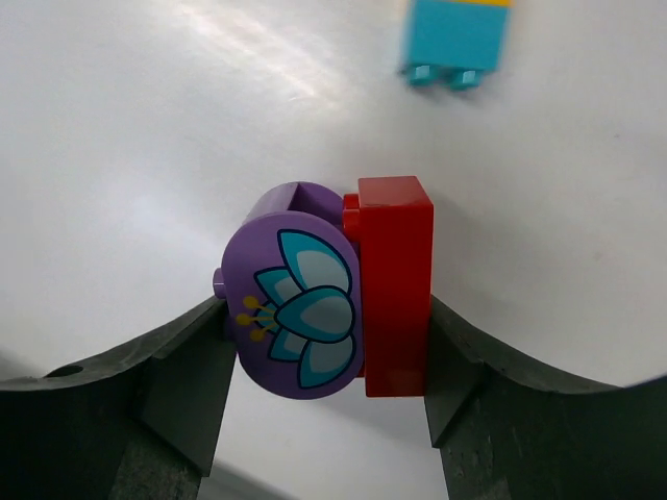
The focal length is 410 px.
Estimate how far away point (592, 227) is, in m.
0.18
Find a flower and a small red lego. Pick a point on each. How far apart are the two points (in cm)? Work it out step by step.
Flower: pixel (306, 313), depth ≈ 11.7 cm
Small red lego: pixel (388, 218), depth ≈ 10.6 cm
Gap across the image ≈ 3.4 cm
Depth gap = 11.7 − 10.6 = 1.1 cm
Distance = √(gap across the image² + depth gap²) = √(3.4² + 1.1²) = 3.6 cm
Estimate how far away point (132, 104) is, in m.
0.17
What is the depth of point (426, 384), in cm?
12.3
